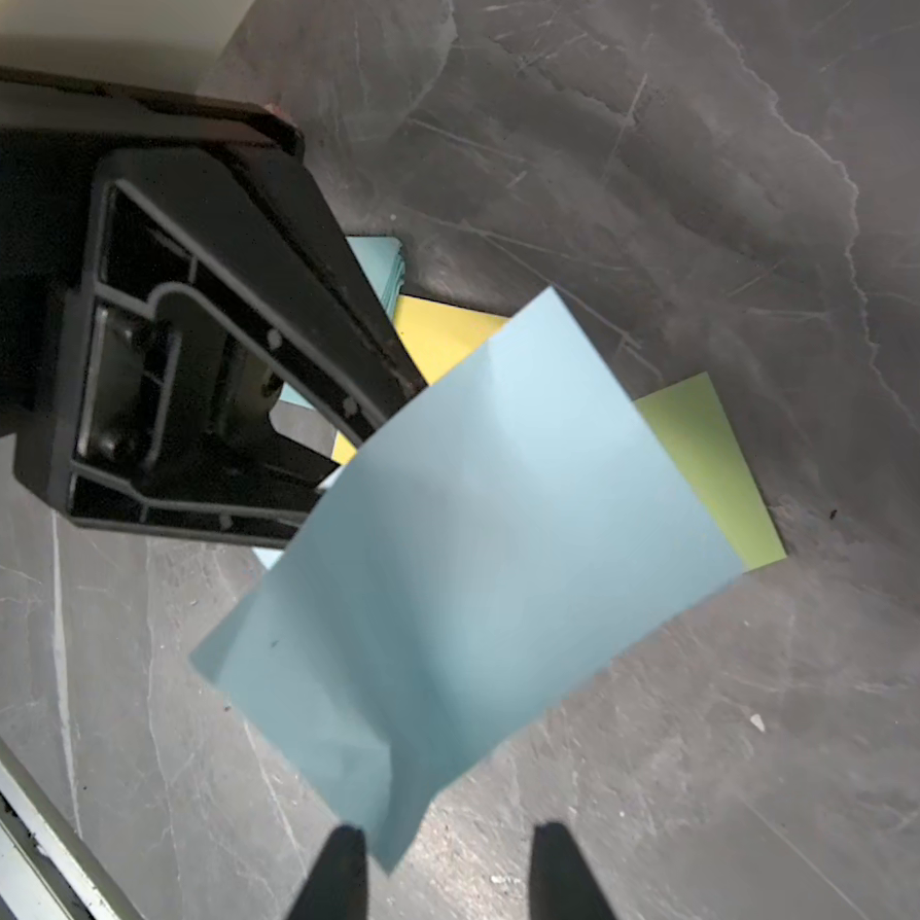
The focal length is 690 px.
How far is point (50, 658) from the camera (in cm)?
34.4
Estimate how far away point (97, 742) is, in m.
0.330
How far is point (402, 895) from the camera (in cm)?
28.2
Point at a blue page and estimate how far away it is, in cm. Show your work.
Pixel: (476, 554)
Edges: (274, 743), (647, 426)
Size in the image = √((647 - 274)² + (743 - 426)²) = 490 px
Real size ≈ 7.8 cm
Distance from the camera = focal length · real size / size in the image = 690 · 7.8 / 490 = 11.0 cm
